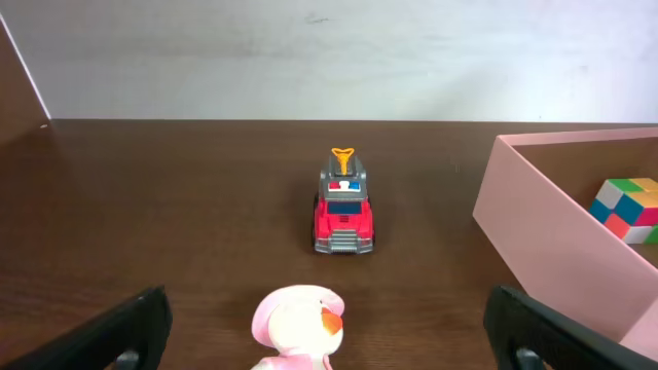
> whats closer to the camera point (498, 317) or point (616, 271)
point (498, 317)
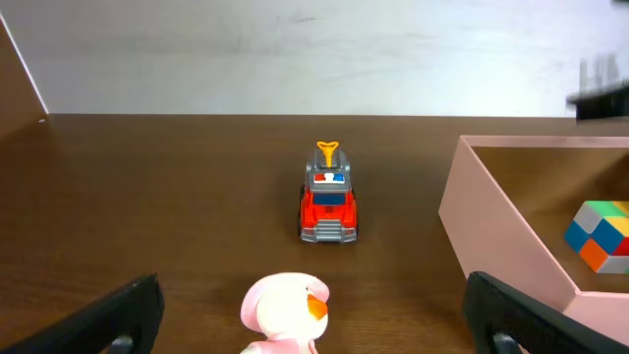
> whats closer to the camera point (546, 193) or point (496, 222)
point (496, 222)
